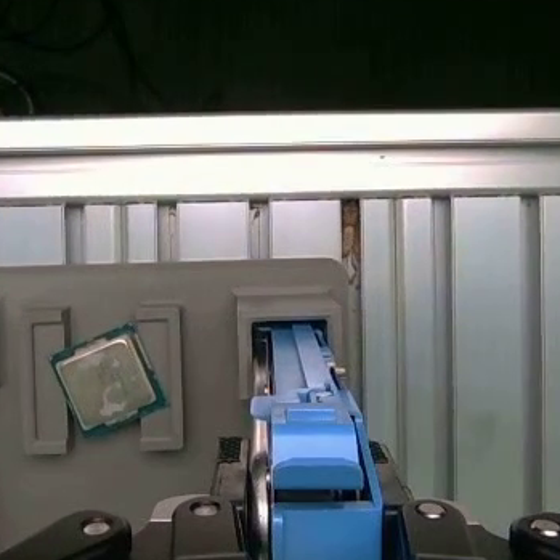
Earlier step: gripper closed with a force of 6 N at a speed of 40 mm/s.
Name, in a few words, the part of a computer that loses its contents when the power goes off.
The RAM (main memory)
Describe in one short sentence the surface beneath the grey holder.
It is a silvery metal surface with long parallel grooves.
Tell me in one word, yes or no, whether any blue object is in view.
Yes
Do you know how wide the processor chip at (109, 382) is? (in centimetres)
Approx. 3.6 cm
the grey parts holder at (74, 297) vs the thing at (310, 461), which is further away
The grey parts holder
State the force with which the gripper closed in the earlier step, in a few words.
6 N
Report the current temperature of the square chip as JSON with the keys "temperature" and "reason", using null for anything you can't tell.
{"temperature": null, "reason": "A photo can't show how hot or cold the chip is."}
